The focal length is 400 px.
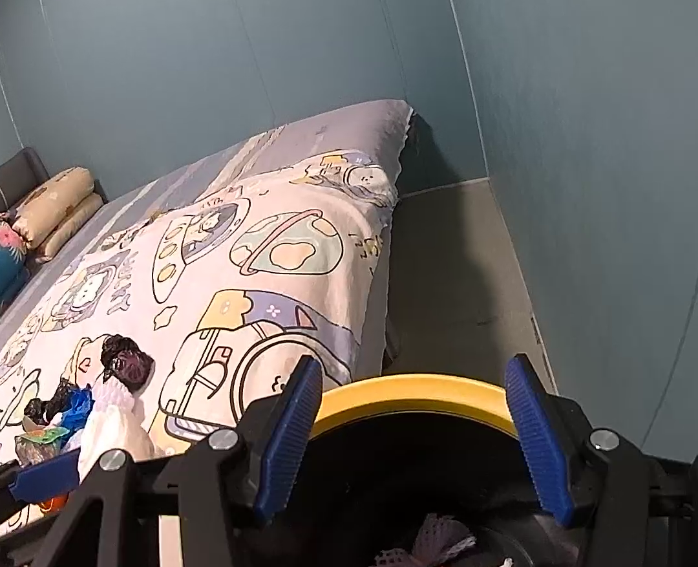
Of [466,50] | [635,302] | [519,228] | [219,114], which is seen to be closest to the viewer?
[635,302]

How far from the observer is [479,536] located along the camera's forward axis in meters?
0.357

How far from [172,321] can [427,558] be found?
1.434ft

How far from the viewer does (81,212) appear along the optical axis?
5.883 feet

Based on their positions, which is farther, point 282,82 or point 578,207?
point 282,82

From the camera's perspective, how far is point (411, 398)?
270 millimetres

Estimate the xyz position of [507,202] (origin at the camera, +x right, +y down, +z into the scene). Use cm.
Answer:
(48.5, -25.0, 114.3)

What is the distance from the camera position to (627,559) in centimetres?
4.2

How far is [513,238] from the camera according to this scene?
1186 mm

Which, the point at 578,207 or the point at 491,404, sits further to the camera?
the point at 578,207

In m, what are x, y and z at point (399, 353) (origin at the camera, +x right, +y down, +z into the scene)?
(0.130, 0.187, 1.041)

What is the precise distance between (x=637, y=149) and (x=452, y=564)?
17.36 inches

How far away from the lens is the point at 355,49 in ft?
4.562

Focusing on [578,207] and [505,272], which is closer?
[578,207]

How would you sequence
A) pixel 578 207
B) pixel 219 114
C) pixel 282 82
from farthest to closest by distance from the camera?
pixel 219 114 > pixel 282 82 > pixel 578 207

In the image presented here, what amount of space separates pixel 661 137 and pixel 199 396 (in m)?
0.445

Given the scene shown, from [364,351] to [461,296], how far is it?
2.286 ft

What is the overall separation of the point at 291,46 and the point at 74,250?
4.145ft

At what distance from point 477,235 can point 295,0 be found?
1184mm

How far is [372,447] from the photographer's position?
300 millimetres

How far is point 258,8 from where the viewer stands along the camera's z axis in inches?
52.26

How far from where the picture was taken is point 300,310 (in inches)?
18.61

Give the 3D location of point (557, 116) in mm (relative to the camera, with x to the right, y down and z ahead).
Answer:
(250, -205, 408)
